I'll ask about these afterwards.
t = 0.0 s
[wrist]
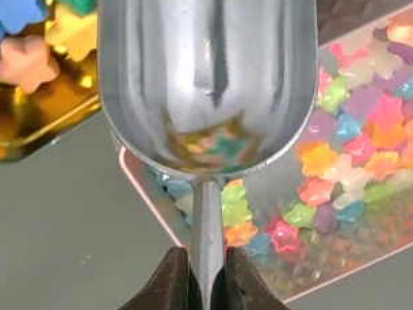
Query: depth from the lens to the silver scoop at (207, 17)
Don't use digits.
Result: Eleven centimetres
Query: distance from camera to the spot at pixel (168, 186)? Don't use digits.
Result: Twenty-eight centimetres
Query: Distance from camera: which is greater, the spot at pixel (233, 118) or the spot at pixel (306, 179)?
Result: The spot at pixel (306, 179)
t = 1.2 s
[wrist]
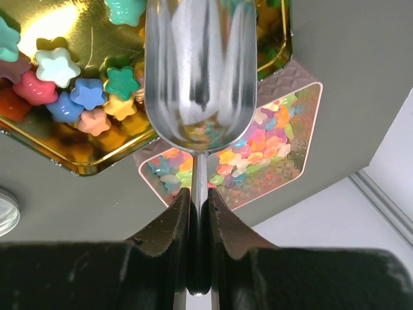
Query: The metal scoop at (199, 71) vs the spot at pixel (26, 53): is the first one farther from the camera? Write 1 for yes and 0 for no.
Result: 0
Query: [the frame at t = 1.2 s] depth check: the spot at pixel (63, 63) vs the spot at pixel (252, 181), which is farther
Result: The spot at pixel (252, 181)
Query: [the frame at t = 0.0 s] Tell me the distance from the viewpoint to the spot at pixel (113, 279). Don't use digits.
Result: Thirty-four centimetres
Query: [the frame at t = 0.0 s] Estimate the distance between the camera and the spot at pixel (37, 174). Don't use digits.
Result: Twenty-six centimetres
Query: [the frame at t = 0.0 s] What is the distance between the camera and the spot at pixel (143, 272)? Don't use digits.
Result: Thirty-four centimetres
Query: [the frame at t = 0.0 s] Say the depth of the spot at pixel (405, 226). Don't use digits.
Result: Thirty-three centimetres
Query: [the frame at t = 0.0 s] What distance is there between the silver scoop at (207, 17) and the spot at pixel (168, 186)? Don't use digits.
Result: Seventeen centimetres
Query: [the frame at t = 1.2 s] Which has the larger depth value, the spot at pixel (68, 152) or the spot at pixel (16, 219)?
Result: The spot at pixel (16, 219)
